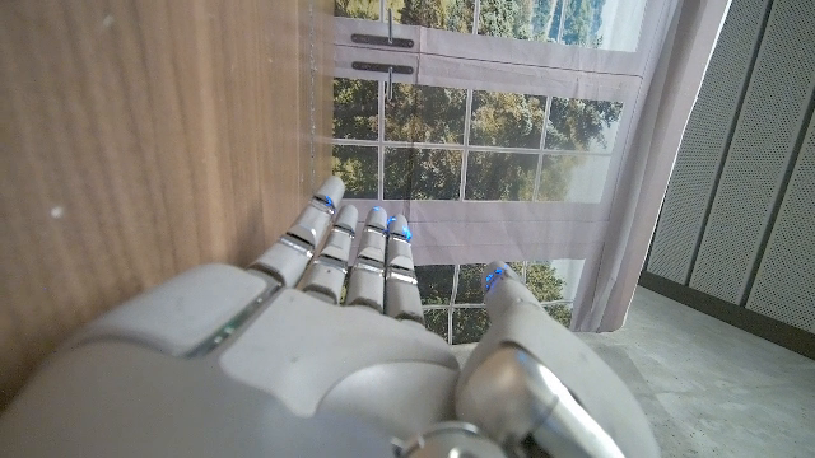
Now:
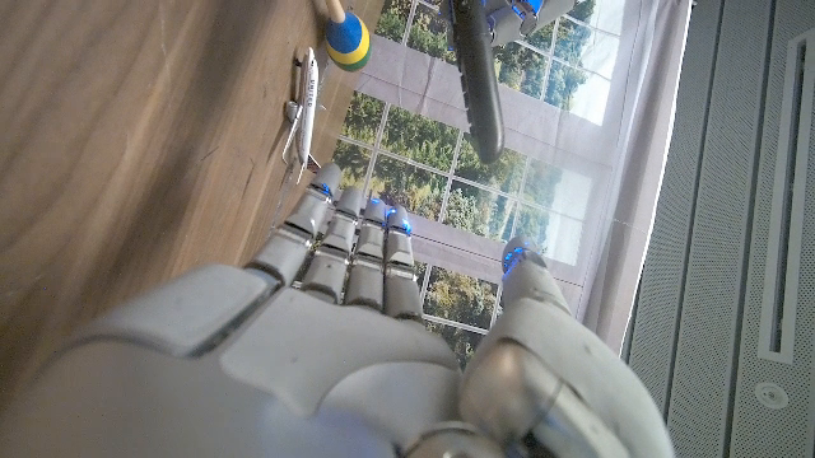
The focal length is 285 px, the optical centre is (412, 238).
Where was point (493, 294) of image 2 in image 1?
[542, 108]
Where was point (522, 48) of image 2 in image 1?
out of view
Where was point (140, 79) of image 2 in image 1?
out of view
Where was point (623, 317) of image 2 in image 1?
[688, 101]
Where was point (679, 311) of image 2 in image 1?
[742, 95]
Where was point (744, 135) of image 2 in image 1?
out of view
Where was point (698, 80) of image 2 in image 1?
out of view
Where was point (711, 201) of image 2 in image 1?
out of view
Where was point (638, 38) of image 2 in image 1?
out of view
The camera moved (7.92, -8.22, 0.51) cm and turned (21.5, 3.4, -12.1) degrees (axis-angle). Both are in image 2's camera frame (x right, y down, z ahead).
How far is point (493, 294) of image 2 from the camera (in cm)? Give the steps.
In image 1: (542, 108)
Lens distortion: small, but non-square pixels can throw off triangulation
Estimated depth ≈ 71.1 cm
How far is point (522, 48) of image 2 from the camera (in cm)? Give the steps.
In image 1: out of view, so can't triangulate
Estimated depth ≈ 76.7 cm
